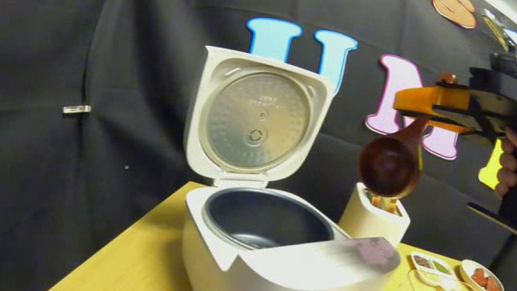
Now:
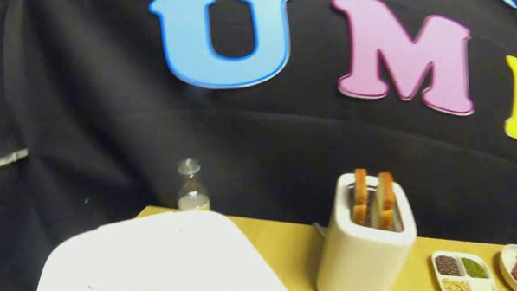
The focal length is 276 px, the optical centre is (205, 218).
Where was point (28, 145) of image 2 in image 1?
[91, 103]
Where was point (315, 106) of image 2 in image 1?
[343, 132]
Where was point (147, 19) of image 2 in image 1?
[241, 32]
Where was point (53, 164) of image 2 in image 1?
[108, 126]
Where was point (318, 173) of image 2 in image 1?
[333, 180]
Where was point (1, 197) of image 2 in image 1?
[52, 142]
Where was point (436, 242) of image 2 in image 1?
[412, 248]
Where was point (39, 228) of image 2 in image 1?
[78, 180]
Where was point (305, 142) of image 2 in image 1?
[330, 156]
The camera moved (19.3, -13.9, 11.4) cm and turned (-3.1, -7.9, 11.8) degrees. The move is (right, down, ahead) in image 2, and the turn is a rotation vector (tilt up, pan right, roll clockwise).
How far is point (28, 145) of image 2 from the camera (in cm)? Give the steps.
In image 1: (91, 103)
Lens distortion: too large to triangulate
Depth by eye ≈ 68.3 cm
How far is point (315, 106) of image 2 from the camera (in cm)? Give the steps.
In image 1: (343, 132)
Lens distortion: too large to triangulate
Depth by eye ≈ 50.6 cm
